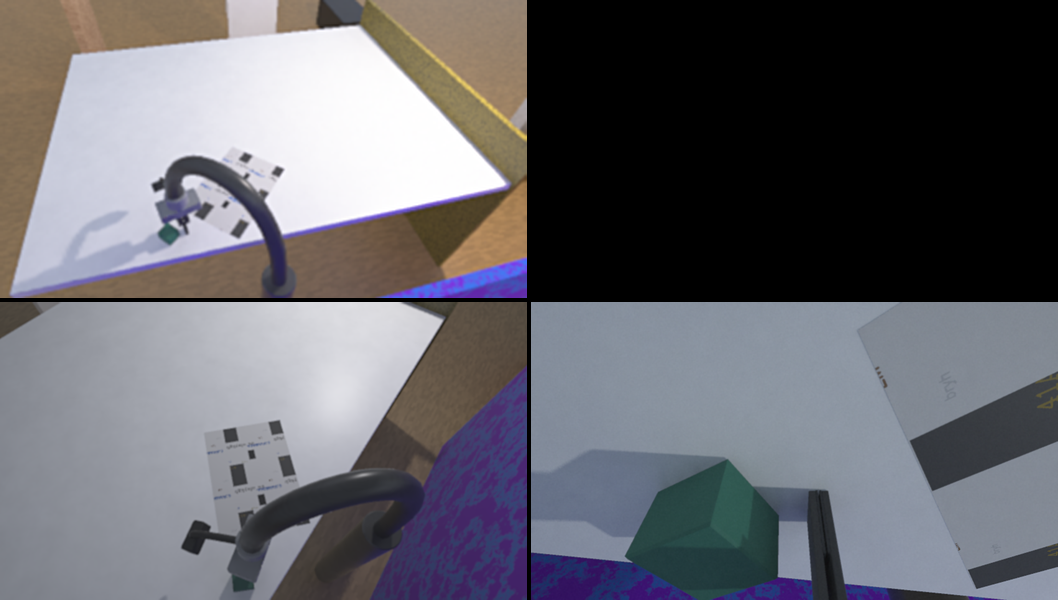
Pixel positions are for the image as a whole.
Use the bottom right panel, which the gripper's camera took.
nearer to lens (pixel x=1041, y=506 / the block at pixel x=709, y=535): The block at pixel x=709, y=535
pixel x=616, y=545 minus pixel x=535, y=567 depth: -0.27 m
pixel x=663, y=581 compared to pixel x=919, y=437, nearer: Pixel x=919, y=437
